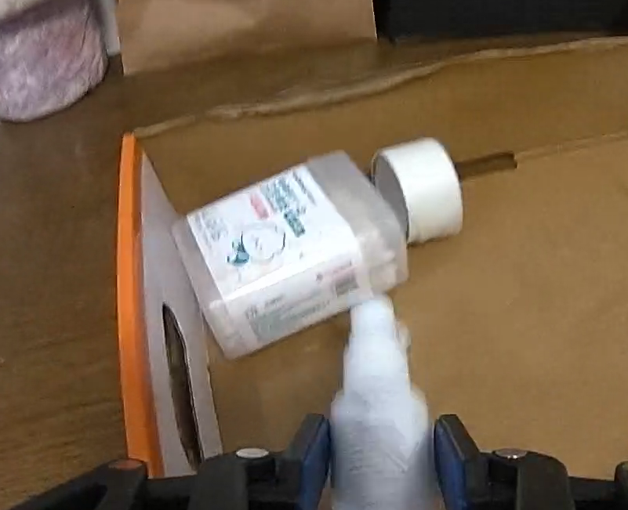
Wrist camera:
Which of the box at pixel (584, 310) and the surface at (24, 110) is at the front, depth-wise? the box at pixel (584, 310)
Estimate depth: the surface at (359, 160). Give it in cm. roughly 28.6 centimetres
depth from camera for the surface at (571, 218)
Give it in cm. roughly 27.4 centimetres
